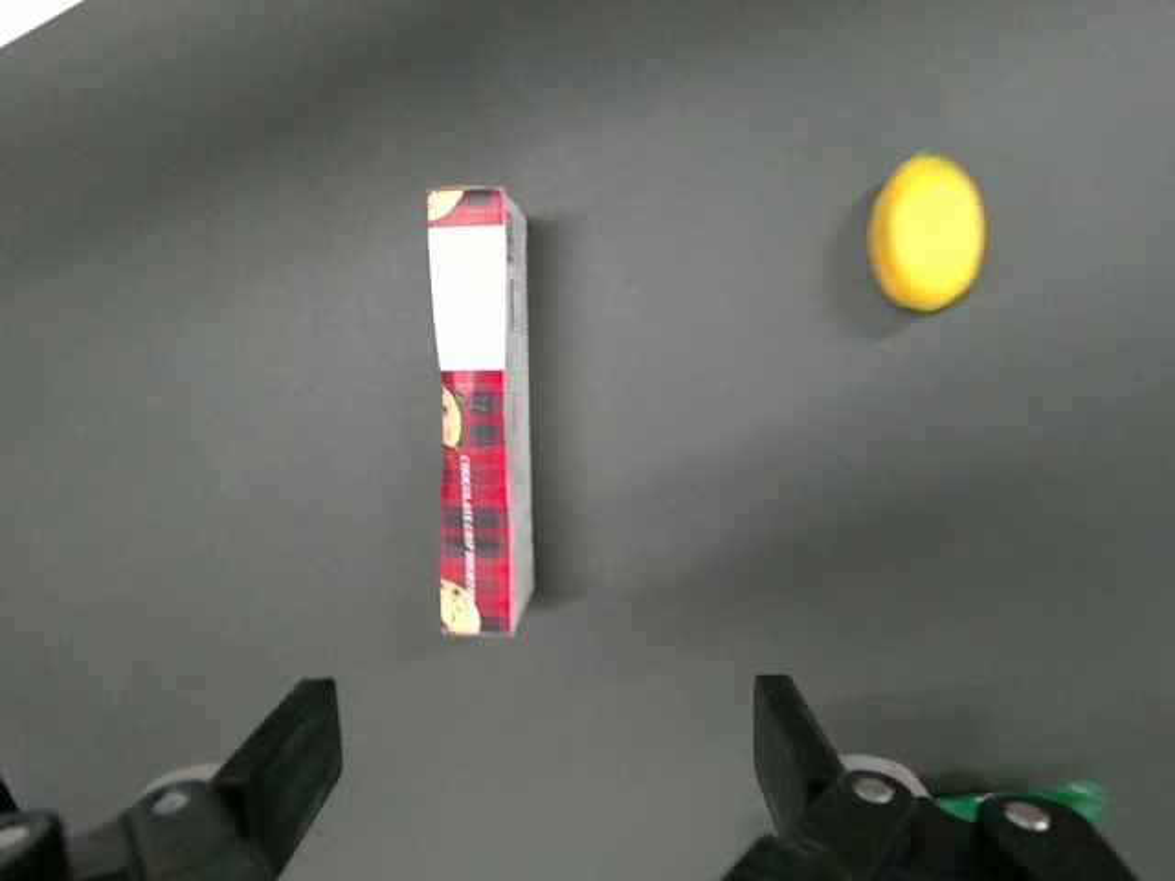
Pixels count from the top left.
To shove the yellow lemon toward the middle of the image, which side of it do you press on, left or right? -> right
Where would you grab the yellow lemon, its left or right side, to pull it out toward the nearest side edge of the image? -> right
